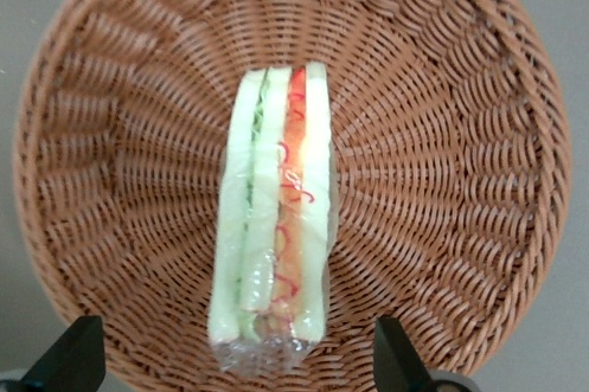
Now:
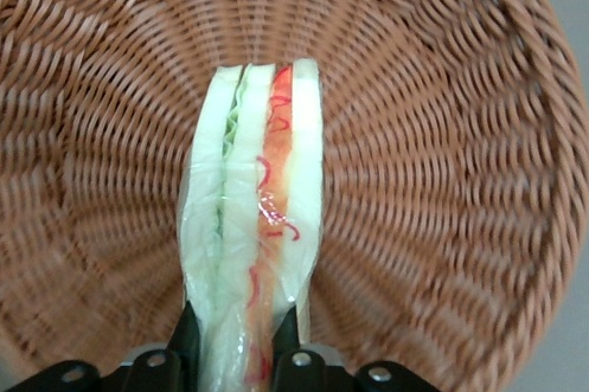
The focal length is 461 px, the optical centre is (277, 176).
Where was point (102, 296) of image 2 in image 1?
[146, 275]
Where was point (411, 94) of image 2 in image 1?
[418, 103]
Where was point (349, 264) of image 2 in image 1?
[361, 250]
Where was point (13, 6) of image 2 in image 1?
[82, 28]
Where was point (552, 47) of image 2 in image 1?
[538, 67]
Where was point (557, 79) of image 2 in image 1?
[541, 95]
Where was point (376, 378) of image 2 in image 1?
on the gripper
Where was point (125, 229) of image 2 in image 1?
[167, 217]
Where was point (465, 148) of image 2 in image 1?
[464, 151]
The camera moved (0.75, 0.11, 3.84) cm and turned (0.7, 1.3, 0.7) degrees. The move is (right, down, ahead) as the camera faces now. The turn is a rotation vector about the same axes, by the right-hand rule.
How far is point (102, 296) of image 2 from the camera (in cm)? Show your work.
Match in image 1: (146, 275)
Lens distortion: small
Corrected for the turn = (146, 275) rotated by (-0.7, -1.3, -0.7) degrees = (136, 283)
Shift in x = 136 - 102 = 34 px
Pixels from centre = 136 - 277 = -141 px
Depth = (focal length × move right - pixels from centre × move ahead) / shift = (461 × 0.75 - (-141) × 3.84) / 34 = (345.75 - (-541.44)) / 34 = 887.19 / 34 = 26.1 cm
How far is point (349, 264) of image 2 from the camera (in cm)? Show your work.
Match in image 1: (361, 250)
Lens distortion: small
Corrected for the turn = (361, 250) rotated by (-0.7, -1.3, -0.7) degrees = (351, 255)
Shift in y = 255 - 264 = -9 px, too small to triangulate
Estimated depth ≈ 24.8 cm
